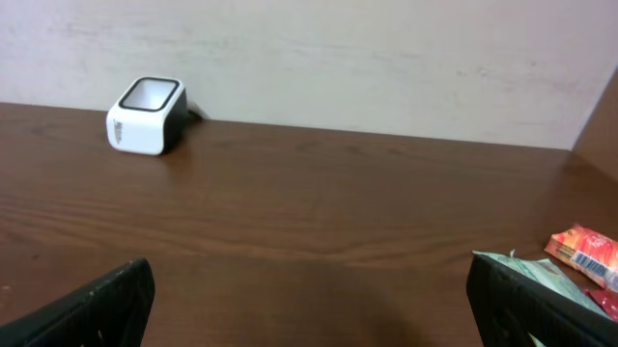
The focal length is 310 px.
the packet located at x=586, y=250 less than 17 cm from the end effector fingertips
No.
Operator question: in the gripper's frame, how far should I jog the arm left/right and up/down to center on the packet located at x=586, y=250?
Right 30.2 cm; down 14.5 cm.
